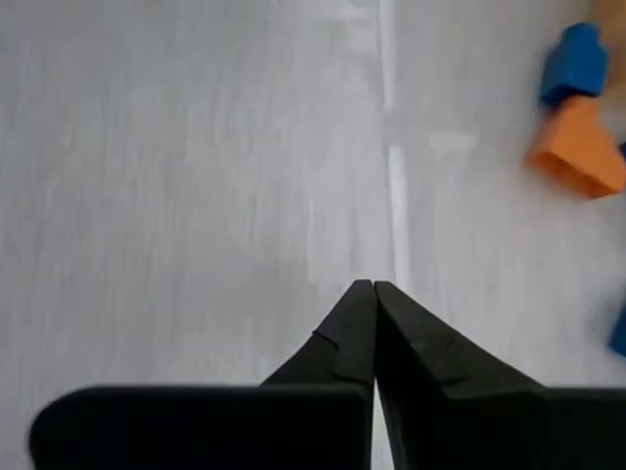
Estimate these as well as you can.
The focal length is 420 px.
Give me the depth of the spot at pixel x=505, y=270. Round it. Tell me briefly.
About 31 centimetres from the camera.
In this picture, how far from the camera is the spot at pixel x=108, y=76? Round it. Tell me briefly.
I'd estimate 31 centimetres.
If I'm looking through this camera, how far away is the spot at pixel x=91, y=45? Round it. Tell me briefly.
That's 31 centimetres.
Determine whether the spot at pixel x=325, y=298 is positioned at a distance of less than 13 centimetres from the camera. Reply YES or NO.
NO
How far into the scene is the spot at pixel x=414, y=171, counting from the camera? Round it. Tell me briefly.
Looks like 31 centimetres.
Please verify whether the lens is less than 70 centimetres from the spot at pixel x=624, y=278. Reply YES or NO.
YES
